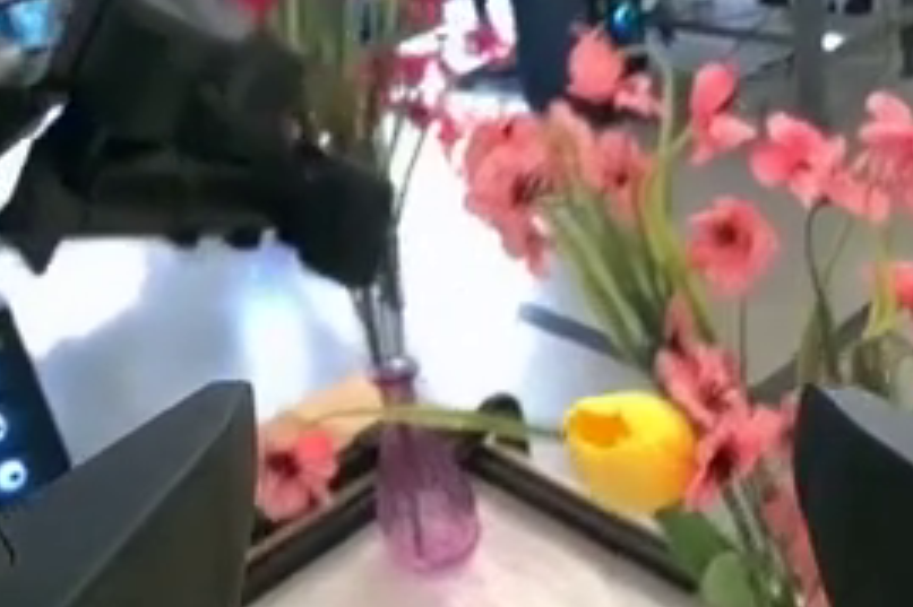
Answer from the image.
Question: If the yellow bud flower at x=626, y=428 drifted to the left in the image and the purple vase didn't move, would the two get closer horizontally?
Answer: yes

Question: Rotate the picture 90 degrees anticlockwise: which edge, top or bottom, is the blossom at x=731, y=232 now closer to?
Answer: top

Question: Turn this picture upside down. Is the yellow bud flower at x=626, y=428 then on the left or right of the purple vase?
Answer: left

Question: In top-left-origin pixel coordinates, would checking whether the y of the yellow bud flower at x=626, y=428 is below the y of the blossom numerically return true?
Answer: no

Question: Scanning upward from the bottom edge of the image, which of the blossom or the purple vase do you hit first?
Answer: the purple vase

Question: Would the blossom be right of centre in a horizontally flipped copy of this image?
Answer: no

